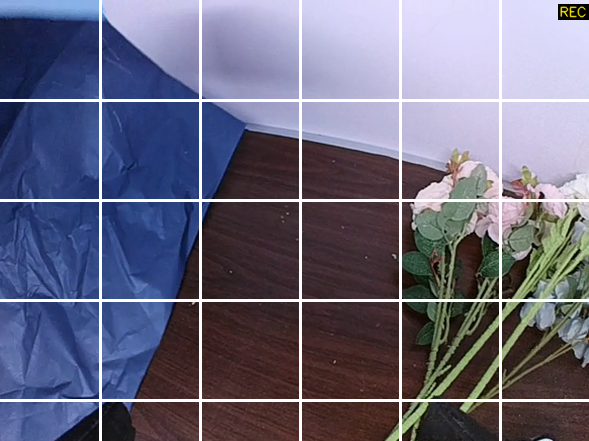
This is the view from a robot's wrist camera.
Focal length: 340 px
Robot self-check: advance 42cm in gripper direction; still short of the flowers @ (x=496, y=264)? No
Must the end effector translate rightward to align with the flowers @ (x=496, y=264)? Yes
